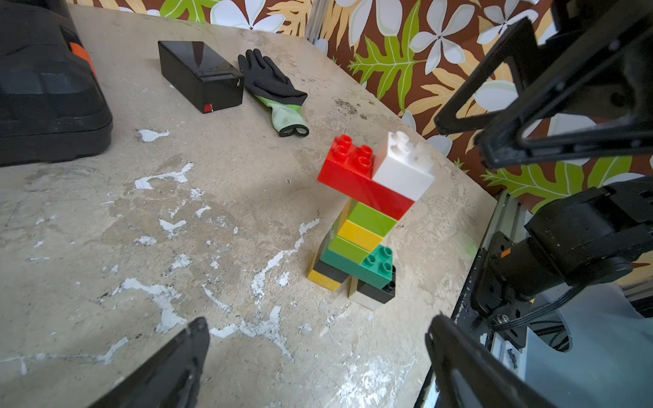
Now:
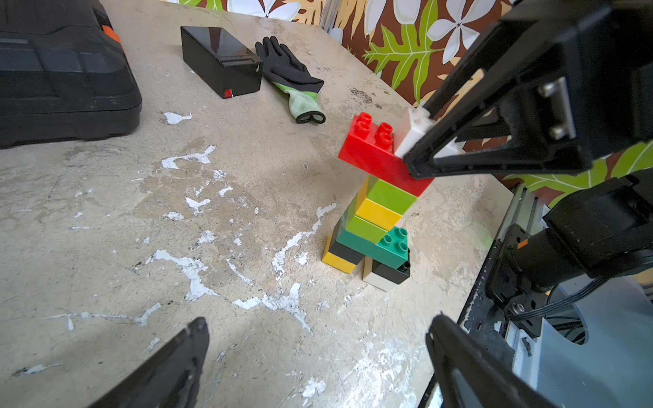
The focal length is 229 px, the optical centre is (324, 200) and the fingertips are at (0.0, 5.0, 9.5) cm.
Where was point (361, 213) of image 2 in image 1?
[343, 234]
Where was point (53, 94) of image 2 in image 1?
[12, 117]
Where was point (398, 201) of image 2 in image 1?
[379, 224]
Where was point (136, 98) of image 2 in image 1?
[106, 117]
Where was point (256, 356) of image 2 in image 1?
[232, 389]
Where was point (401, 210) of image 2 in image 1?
[383, 233]
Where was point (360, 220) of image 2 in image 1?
[343, 241]
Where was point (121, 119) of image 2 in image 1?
[90, 139]
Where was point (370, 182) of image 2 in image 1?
[351, 204]
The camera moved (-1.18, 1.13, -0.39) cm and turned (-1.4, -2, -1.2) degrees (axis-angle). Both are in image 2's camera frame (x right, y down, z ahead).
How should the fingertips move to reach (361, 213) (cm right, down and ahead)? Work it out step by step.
In image 1: (343, 234)
Lens distortion: small, but non-square pixels can throw off triangulation
Depth: about 18.5 cm
Right of the camera = (x - centre x) * depth / focal length = (361 - 324) * 18.5 / 229 = 3.0 cm
Down from the camera = (y - centre y) * depth / focal length = (213 - 200) * 18.5 / 229 = 1.1 cm
From the fingertips = (right, down, depth) - fingertips = (3.0, 1.1, 18.5) - (0.0, 5.0, 9.5) = (3.0, -3.9, 9.0) cm
Would closing now pinch that exact spot? no
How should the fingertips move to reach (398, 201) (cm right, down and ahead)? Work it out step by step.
In image 1: (379, 224)
Lens distortion: small, but non-square pixels can throw off triangulation
Depth: about 16.8 cm
Right of the camera = (x - centre x) * depth / focal length = (398 - 324) * 16.8 / 229 = 5.4 cm
Down from the camera = (y - centre y) * depth / focal length = (201 - 200) * 16.8 / 229 = 0.1 cm
From the fingertips = (right, down, depth) - fingertips = (5.4, 0.1, 16.8) - (0.0, 5.0, 9.5) = (5.4, -4.9, 7.3) cm
Would closing now pinch that exact spot? no
